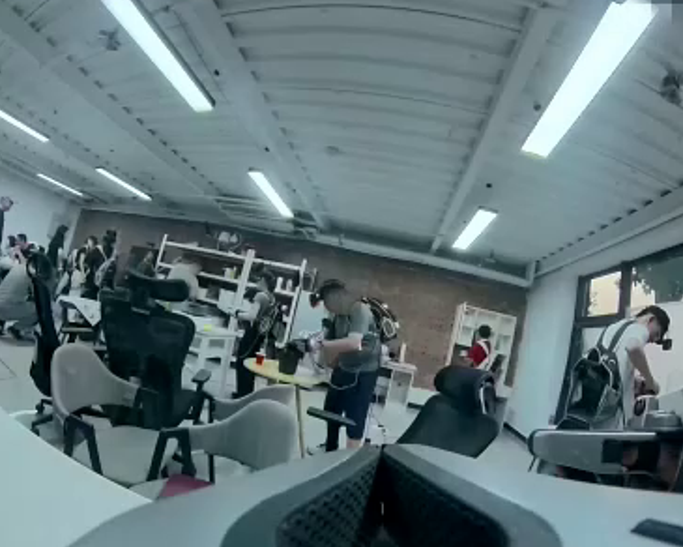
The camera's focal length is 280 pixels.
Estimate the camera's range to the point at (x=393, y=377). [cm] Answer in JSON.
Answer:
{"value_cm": 443.2}
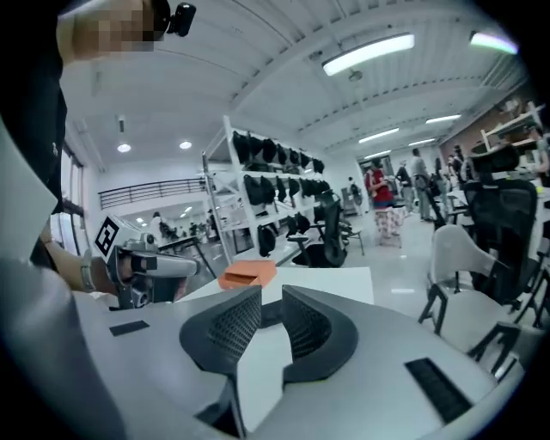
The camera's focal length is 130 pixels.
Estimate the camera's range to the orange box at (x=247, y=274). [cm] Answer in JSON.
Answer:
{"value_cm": 57.2}
